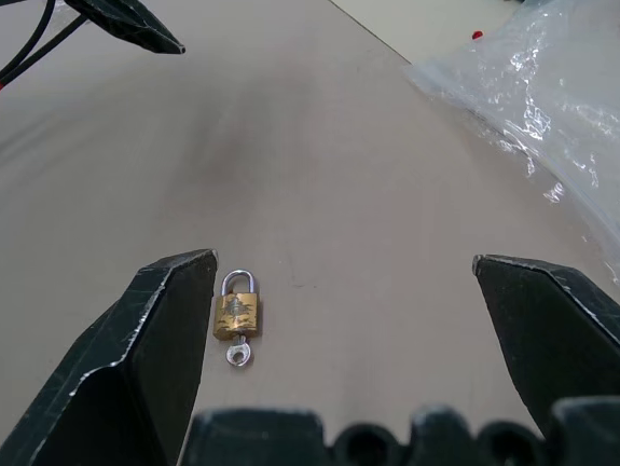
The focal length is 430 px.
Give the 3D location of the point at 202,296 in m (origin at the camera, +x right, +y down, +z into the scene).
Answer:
(-0.023, 0.014, 0.093)

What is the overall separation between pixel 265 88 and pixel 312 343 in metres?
0.256

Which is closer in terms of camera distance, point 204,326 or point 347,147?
point 204,326

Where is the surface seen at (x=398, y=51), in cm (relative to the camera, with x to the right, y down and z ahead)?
(8.6, -17.6, 41.1)

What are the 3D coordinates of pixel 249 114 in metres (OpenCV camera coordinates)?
(-0.051, -0.100, 0.363)

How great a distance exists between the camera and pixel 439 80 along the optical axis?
0.364 meters

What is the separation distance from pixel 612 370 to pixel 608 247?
0.709 ft

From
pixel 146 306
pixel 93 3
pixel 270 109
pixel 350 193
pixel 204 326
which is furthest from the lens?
pixel 270 109

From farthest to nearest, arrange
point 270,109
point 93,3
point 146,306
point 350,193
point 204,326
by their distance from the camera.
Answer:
point 270,109, point 350,193, point 93,3, point 204,326, point 146,306

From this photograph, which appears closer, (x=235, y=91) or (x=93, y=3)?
(x=93, y=3)

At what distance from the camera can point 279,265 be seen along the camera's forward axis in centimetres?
25.7

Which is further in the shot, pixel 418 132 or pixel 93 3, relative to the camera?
pixel 418 132

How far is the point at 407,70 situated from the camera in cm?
38.7

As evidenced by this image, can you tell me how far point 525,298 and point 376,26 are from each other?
437 mm

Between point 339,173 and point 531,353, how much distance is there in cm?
23.8

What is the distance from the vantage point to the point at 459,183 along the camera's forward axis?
0.287m

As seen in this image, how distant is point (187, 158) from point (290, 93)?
0.379 feet

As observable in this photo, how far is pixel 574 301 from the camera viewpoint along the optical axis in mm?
67

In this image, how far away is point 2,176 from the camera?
1.084ft

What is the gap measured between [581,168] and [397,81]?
17.5 cm

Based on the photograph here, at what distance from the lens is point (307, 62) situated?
16.50 inches

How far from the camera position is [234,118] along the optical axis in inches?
14.19

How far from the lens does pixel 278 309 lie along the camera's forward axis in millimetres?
237
